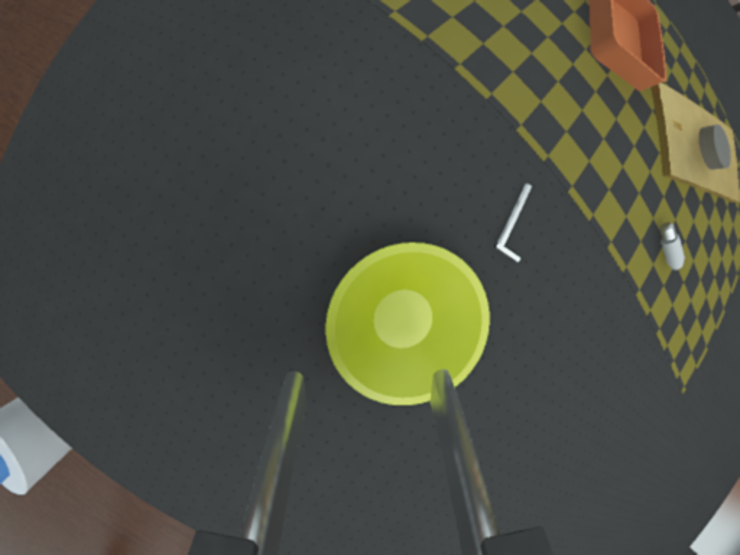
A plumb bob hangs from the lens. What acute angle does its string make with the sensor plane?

81°

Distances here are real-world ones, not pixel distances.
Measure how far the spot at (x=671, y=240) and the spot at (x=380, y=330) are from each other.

26.8 cm

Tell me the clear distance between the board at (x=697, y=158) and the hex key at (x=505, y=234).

16.7 cm

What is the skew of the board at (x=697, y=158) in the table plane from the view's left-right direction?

1°

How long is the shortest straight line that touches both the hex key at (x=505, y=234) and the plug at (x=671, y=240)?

14.9 cm

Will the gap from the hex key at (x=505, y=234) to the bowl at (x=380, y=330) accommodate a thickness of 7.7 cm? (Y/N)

N

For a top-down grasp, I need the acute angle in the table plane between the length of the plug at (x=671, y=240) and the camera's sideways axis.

57°

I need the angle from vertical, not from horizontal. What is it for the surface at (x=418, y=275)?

47°

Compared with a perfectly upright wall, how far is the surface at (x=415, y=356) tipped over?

47°

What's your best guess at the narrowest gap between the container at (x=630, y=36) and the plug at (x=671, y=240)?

12.5 cm

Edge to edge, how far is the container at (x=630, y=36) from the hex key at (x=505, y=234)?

15.2 cm

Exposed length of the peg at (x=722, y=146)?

2.1 cm

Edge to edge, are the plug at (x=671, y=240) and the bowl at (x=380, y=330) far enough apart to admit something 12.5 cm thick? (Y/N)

Y

